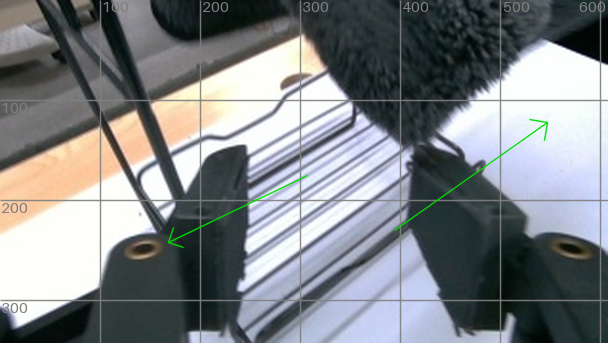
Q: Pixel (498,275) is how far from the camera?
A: about 3.0 inches
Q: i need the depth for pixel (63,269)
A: about 11.3 inches
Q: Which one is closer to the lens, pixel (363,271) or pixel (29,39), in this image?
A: pixel (363,271)
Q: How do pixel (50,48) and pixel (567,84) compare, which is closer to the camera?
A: pixel (567,84)
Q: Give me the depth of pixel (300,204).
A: about 12.8 inches
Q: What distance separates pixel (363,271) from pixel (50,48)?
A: about 64.3 inches
